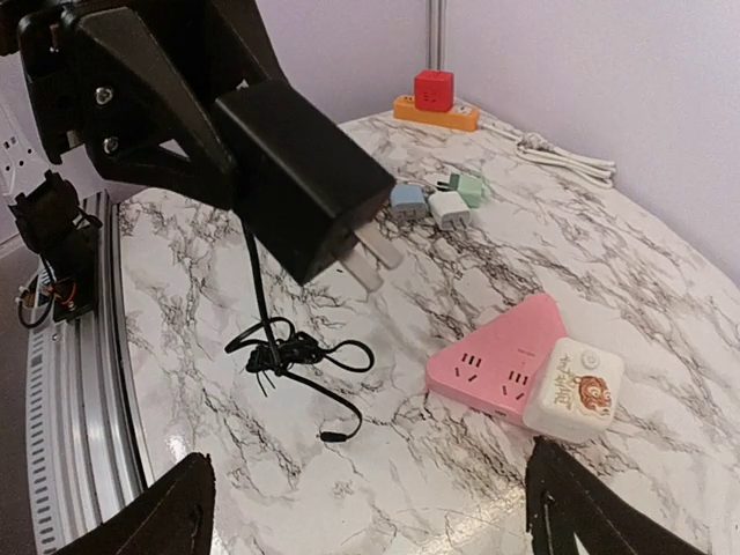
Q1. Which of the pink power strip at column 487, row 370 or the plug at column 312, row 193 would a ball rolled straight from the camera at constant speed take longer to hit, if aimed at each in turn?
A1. the pink power strip

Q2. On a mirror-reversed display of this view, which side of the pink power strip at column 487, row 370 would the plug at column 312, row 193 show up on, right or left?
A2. right

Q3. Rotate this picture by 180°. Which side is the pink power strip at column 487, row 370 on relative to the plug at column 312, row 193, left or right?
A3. left

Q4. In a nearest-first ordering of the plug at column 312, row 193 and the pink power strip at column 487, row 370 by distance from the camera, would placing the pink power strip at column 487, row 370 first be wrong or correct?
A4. wrong

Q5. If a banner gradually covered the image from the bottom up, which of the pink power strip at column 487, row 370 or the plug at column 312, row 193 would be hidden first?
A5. the pink power strip

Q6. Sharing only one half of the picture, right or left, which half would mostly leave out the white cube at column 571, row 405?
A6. left

